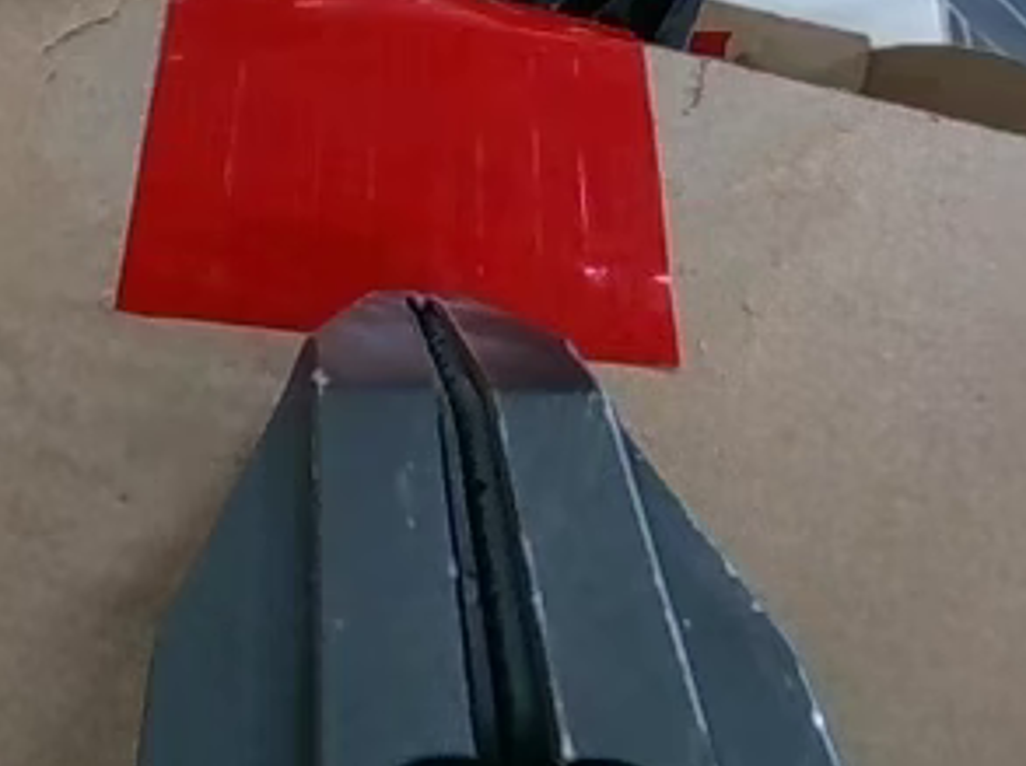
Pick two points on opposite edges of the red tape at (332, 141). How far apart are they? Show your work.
Actual span ≈ 4.8 cm
Edge pixels: (144, 123), (660, 175)
Span in pixels = √((660 - 144)² + (175 - 123)²) = 519 px
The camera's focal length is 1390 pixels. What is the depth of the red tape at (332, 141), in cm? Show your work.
Depth = focal length · actual span / span in pixels = 1390 · 4.8 / 519 = 12.9 cm
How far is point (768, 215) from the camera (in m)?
0.130
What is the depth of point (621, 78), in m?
0.136
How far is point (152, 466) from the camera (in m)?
0.103
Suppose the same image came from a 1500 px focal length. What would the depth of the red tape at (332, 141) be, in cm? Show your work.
Depth = focal length · actual span / span in pixels = 1500 · 4.8 / 519 = 13.9 cm
